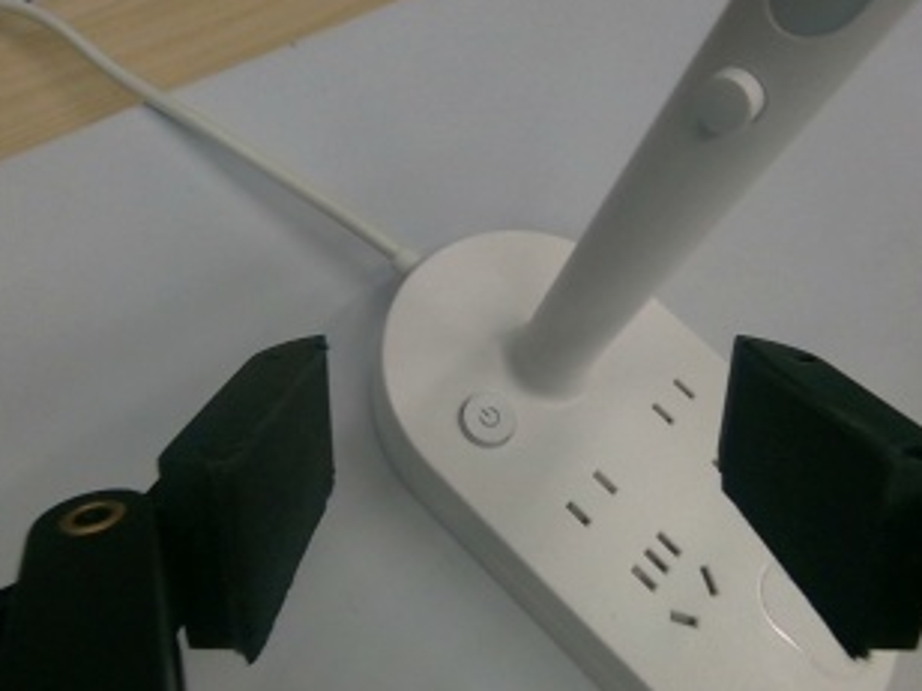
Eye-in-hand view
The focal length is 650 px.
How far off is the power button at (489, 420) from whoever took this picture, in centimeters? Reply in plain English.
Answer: The distance between the lens and the power button at (489, 420) is 18.5 cm.
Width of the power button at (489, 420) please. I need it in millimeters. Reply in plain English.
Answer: The physical width of the power button at (489, 420) comes out to 16 mm.
